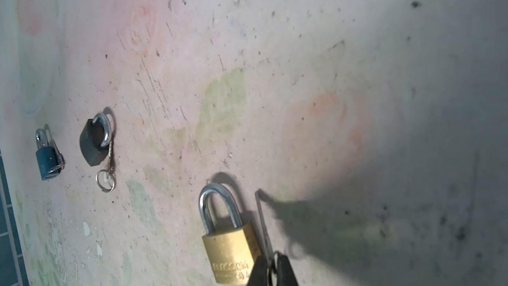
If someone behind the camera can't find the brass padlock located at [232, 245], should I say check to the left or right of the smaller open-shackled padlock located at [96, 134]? Right
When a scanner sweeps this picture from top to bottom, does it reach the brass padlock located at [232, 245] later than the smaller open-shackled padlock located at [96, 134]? Yes
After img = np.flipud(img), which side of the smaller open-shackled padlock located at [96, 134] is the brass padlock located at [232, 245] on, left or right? Right
